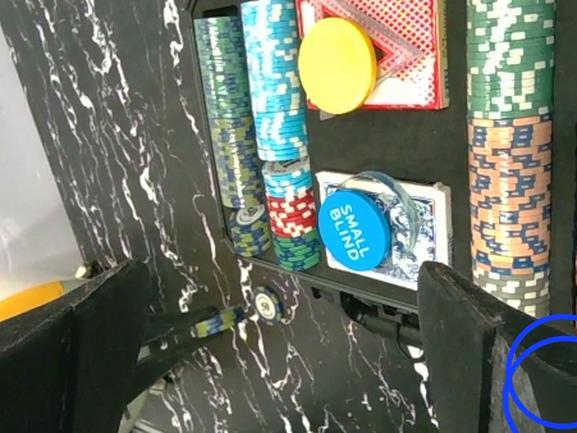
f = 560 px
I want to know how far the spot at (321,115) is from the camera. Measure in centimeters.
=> 32
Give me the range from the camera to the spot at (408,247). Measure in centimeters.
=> 31
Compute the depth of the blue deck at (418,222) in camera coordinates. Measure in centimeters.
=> 31
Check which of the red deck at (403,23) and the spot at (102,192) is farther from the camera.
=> spot at (102,192)
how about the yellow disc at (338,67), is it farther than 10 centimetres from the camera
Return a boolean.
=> true
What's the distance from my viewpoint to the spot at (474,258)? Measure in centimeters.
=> 28
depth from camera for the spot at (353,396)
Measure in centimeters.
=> 49
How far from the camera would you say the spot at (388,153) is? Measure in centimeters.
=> 31
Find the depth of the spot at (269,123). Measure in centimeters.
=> 35
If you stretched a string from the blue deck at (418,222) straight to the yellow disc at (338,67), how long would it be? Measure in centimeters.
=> 10
